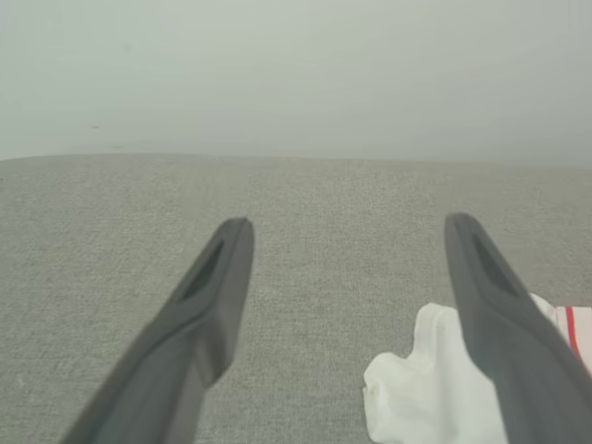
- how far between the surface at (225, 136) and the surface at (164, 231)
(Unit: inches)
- Around 12.9 in
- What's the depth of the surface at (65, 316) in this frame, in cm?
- Around 28.6 cm
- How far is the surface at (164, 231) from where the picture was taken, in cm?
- Around 35.1 cm
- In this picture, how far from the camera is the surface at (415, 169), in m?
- Around 0.429 m
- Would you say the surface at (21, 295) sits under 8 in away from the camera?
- No
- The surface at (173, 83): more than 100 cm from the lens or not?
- No
